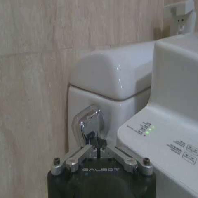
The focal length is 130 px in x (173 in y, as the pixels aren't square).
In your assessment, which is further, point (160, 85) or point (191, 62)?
point (160, 85)

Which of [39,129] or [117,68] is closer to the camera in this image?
[117,68]

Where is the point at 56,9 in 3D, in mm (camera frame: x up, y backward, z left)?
(164, -327, 106)

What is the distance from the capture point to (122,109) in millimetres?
246

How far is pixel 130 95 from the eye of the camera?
25.5 cm

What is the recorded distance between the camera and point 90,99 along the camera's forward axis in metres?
0.28

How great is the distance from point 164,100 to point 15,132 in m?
0.29

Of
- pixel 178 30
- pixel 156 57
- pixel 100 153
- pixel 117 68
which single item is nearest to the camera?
pixel 100 153

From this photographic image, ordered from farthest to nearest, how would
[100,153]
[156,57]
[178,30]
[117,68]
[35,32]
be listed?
[178,30]
[35,32]
[117,68]
[156,57]
[100,153]

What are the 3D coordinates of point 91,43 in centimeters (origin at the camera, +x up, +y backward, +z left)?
(13.1, -42.3, 2.6)

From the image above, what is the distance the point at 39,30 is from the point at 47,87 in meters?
0.10

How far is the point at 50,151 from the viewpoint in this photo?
1.125ft

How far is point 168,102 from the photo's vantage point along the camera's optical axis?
19.7cm

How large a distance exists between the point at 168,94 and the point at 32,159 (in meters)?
0.30

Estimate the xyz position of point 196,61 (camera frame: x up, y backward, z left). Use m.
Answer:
(0.033, -0.167, -0.116)

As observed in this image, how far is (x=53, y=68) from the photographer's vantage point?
0.33m

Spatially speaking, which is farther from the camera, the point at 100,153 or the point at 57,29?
the point at 57,29

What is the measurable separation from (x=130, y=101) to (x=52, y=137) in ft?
0.70

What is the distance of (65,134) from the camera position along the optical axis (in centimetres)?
37.3

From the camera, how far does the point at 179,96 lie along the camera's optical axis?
18.4 cm

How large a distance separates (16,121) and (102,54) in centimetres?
20.7

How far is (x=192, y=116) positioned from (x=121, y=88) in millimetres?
108

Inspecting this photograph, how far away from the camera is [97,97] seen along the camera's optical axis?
0.27 metres
